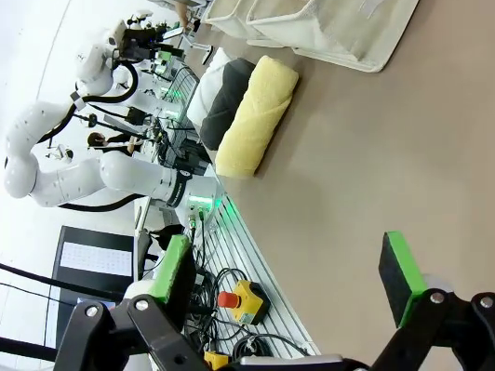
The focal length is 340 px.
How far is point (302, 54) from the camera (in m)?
0.59
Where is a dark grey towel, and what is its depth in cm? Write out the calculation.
Position in the image: (238, 71)
Edges: (207, 148), (243, 58)
Size in the image = √((243 - 207)² + (148 - 58)²) = 97 px
Real size ≈ 21.4 cm
Distance from the camera = focal length × real size / size in the image = 340 × 21.4 / 97 = 75.0 cm
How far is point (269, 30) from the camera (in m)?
0.50
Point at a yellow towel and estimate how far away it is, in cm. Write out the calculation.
Position in the image: (267, 99)
Edges: (231, 176), (281, 64)
Size in the image = √((281 - 231)² + (176 - 64)²) = 123 px
Real size ≈ 21.1 cm
Distance from the camera = focal length × real size / size in the image = 340 × 21.1 / 123 = 58.3 cm
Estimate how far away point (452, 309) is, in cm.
9.0
